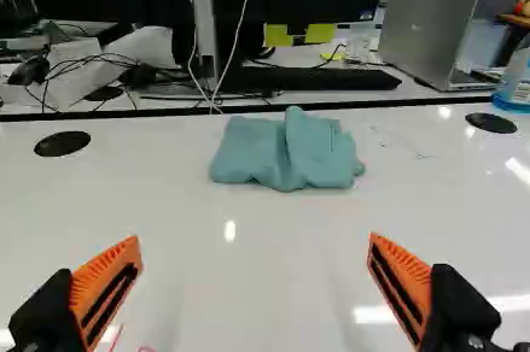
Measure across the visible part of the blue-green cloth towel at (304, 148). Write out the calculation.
Real size ≈ 22.2 cm
Opposite edges: (219, 148), (354, 148)
Size in the image = 354 - 219 = 135 px
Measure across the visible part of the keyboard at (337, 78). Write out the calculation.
Real size ≈ 42.6 cm
Opposite edges: (225, 78), (399, 78)
Size in the image = 399 - 225 = 174 px
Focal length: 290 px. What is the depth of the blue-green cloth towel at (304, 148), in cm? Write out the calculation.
Distance from the camera = focal length · real size / size in the image = 290 · 22.2 / 135 = 47.7 cm
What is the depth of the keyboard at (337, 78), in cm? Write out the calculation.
Distance from the camera = focal length · real size / size in the image = 290 · 42.6 / 174 = 71.0 cm
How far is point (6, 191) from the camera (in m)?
0.372
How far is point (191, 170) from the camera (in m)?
0.435
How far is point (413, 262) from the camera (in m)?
0.144
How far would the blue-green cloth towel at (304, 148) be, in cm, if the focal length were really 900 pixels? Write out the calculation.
Distance from the camera = focal length · real size / size in the image = 900 · 22.2 / 135 = 148.0 cm
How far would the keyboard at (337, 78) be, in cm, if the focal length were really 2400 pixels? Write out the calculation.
Distance from the camera = focal length · real size / size in the image = 2400 · 42.6 / 174 = 587.6 cm
